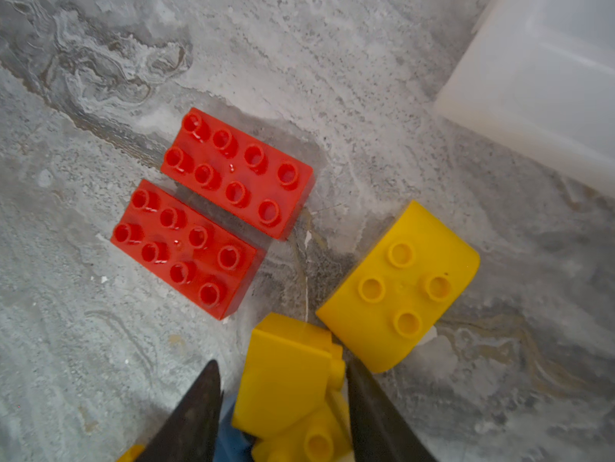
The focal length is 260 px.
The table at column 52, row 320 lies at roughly thirteen centimetres from the camera.
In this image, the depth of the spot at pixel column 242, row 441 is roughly nine centimetres.
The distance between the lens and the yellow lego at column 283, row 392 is nine centimetres.
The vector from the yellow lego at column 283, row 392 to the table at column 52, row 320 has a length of fourteen centimetres.
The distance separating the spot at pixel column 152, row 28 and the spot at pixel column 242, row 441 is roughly twenty centimetres.
